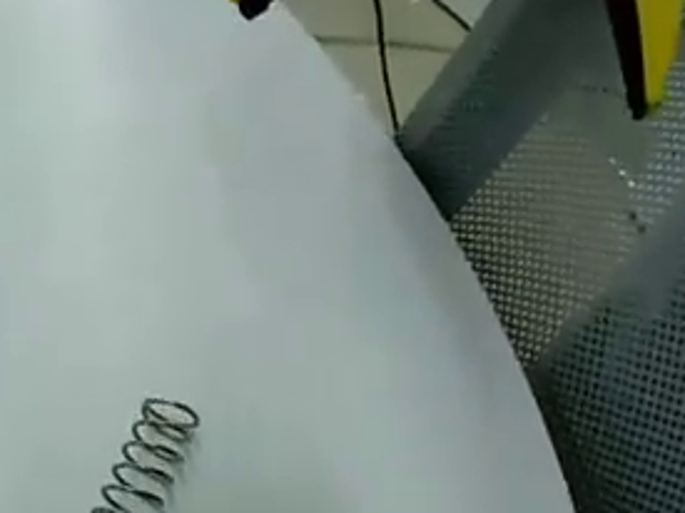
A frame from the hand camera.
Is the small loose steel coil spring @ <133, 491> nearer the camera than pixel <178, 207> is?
yes
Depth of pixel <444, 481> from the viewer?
14 cm
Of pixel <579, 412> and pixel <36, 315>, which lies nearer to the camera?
pixel <36, 315>
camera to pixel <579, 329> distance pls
21 cm
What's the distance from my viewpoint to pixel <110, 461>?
12 cm
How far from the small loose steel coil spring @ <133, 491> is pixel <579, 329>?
18 cm
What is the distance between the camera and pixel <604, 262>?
20 cm
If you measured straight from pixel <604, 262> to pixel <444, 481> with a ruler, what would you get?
12 cm
